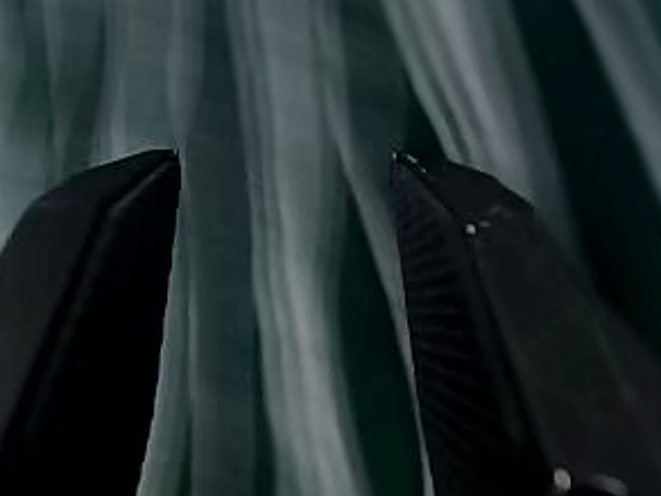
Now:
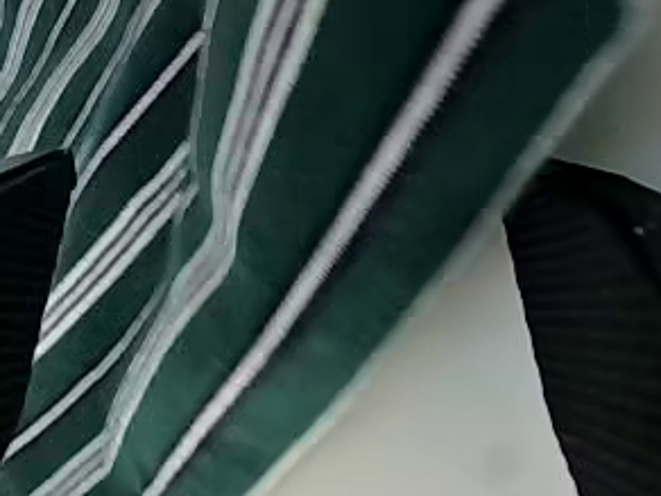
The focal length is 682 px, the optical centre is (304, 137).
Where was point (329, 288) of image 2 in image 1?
moved
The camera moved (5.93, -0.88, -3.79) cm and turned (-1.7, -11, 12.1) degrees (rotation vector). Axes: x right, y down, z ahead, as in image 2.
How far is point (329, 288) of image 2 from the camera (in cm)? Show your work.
Same point in image 1: it moved, so can't triangulate
Depth by eye ≈ 9.3 cm
